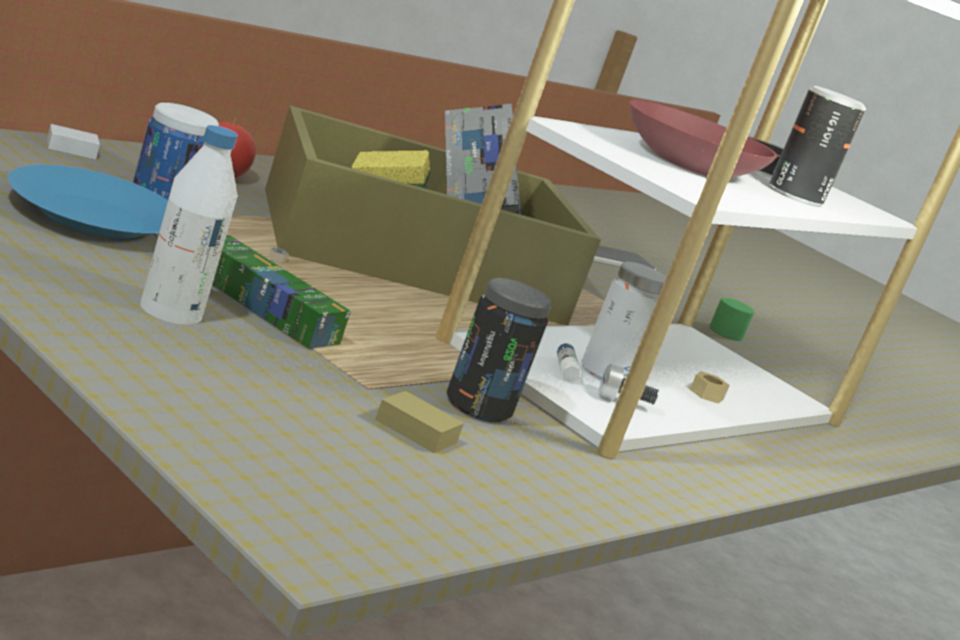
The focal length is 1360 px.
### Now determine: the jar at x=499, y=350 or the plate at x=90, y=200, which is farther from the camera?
plate

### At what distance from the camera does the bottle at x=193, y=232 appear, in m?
1.28

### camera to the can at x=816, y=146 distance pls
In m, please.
1.49

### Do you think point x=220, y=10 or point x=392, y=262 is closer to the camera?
point x=392, y=262

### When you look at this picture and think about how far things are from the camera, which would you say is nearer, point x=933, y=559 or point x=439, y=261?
point x=439, y=261

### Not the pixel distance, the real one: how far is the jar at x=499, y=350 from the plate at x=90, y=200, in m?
0.54

